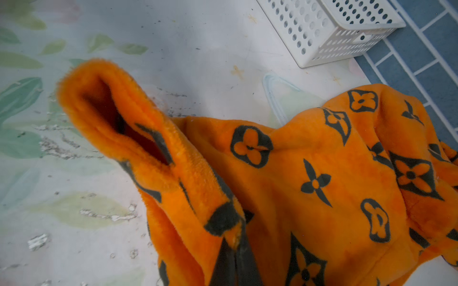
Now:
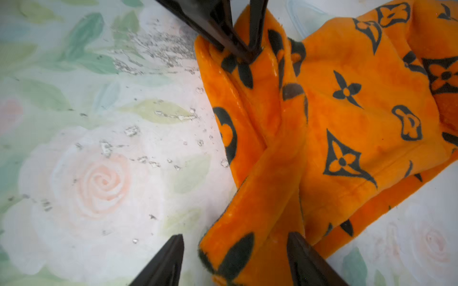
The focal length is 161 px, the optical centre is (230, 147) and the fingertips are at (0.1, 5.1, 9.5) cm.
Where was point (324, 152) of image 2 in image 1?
[285, 264]
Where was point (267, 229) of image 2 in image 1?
out of view
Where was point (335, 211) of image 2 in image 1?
out of view
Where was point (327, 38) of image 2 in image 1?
[296, 134]
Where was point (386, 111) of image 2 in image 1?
[354, 207]
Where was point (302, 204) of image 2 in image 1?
out of view
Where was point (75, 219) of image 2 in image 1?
out of view
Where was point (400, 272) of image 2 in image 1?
out of view
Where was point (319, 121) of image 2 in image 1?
[282, 224]
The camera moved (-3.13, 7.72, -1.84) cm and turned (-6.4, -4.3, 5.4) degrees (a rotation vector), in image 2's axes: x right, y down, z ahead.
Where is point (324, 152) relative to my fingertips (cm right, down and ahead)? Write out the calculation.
In image 1: (285, 264)
Lens distortion: small
Corrected for the turn = (285, 264) rotated by (6.4, 4.3, -5.4) degrees = (304, 236)
Disparity in y = 236 - 152 = 84 px
Pixels from centre = 236 - 147 = 89 px
Depth = (focal length · move down - pixels from centre · move ahead) / disparity = (161 · 7.72 - 89 · (-1.84)) / 84 = (1242.92 - (-163.76)) / 84 = 1406.68 / 84 = 16.7 cm
Right of the camera = (x - centre x) · depth / focal length = (324 - 230) · 16.7 / 161 = 9.8 cm
Down from the camera = (y - centre y) · depth / focal length = (152 - 147) · 16.7 / 161 = 0.5 cm
Offset = (right, down, depth) - fingertips = (9.8, 0.5, 16.7) - (0.1, 5.1, 9.5) = (9.7, -4.6, 7.2) cm
Between the fingers? no
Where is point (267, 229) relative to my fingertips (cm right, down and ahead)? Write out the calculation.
In image 1: out of view, so can't triangulate
Depth by eye ≈ 10.4 cm
Right of the camera ≈ 2.4 cm
Down from the camera ≈ 5.0 cm
Offset = (right, down, depth) - fingertips = (2.4, 5.0, 10.4) - (0.1, 5.1, 9.5) = (2.3, -0.1, 0.9) cm
Between the fingers? maybe
